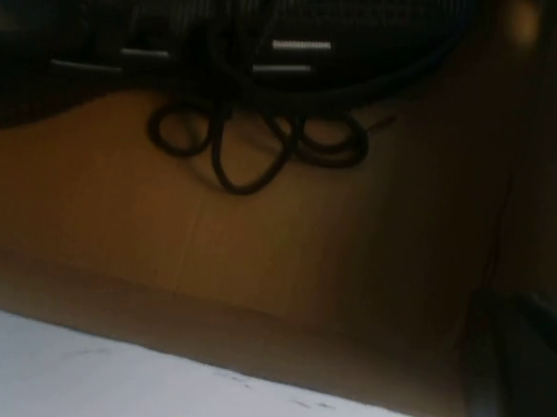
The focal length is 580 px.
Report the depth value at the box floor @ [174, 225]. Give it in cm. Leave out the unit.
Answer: 28.6
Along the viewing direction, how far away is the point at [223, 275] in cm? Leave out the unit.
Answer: 28.1
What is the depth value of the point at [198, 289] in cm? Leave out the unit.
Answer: 28.0
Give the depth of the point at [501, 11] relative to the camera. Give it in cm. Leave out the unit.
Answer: 29.7
